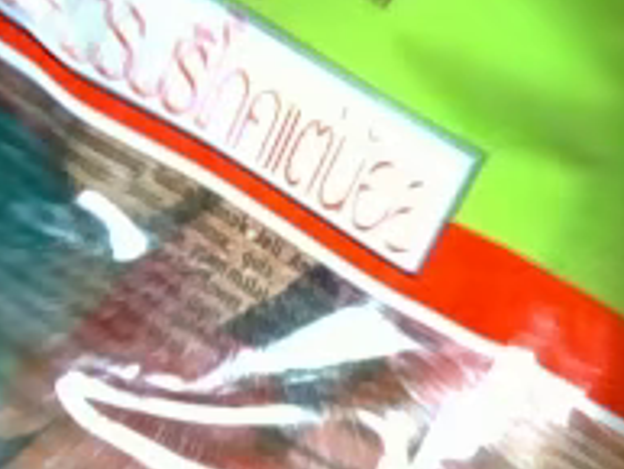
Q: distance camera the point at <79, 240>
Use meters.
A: 0.108 meters
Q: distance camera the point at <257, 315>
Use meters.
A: 0.103 meters
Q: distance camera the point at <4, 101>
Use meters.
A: 0.108 meters
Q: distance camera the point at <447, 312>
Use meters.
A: 0.096 meters
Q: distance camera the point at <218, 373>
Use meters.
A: 0.107 meters
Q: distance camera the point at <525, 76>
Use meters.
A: 0.089 meters
